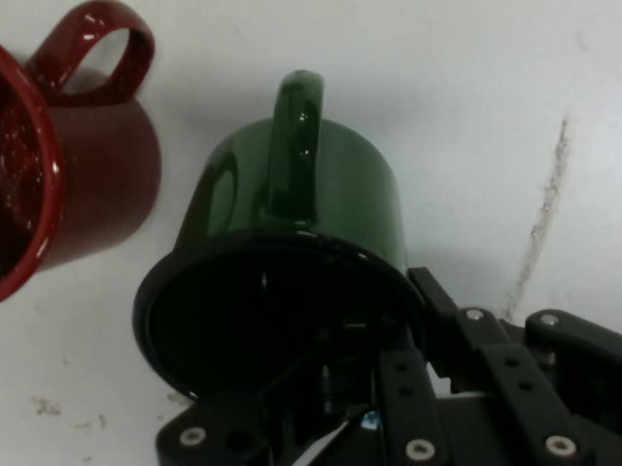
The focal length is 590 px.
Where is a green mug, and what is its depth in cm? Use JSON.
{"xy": [312, 218], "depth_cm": 15.3}
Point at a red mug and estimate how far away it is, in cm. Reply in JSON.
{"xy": [81, 152], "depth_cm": 20.0}
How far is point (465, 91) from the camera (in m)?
0.238
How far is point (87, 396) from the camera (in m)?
0.289
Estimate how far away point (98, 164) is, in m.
0.211
